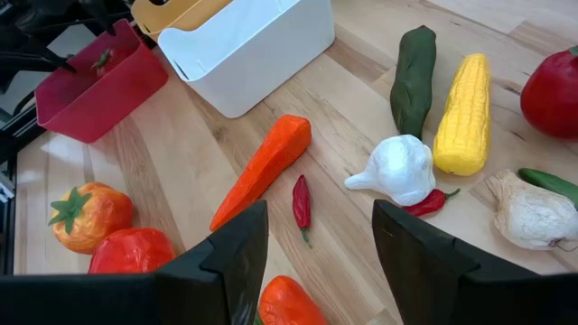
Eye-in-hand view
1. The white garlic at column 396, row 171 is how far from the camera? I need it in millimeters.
Approximately 212 millimeters.
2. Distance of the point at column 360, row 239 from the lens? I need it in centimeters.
The camera is 24.9 centimeters from the point at column 360, row 239.
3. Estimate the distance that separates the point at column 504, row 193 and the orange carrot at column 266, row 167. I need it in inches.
The distance is about 7.8 inches.
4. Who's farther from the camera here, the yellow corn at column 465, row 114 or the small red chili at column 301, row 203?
The small red chili sits farther back.
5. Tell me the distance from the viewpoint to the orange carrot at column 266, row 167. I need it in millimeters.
It's roughly 293 millimeters from the lens.
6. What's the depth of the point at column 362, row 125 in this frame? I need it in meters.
Roughly 0.302 meters.
